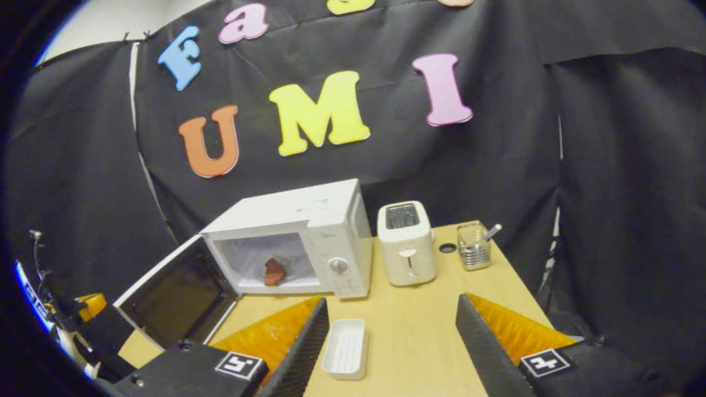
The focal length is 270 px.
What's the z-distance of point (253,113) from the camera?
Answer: As far as I can tell, point (253,113) is 92.0cm from the camera.
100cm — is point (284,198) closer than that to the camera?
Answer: yep
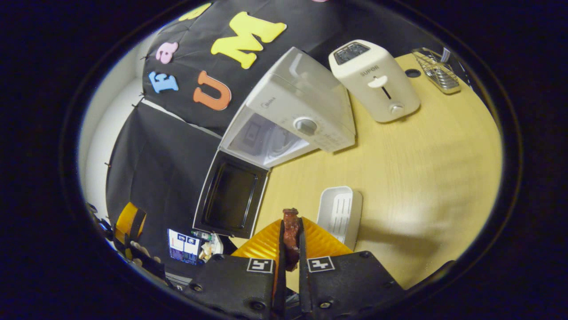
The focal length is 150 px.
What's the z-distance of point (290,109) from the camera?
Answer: As far as I can tell, point (290,109) is 22.2cm from the camera.
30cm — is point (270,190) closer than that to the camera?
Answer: nope
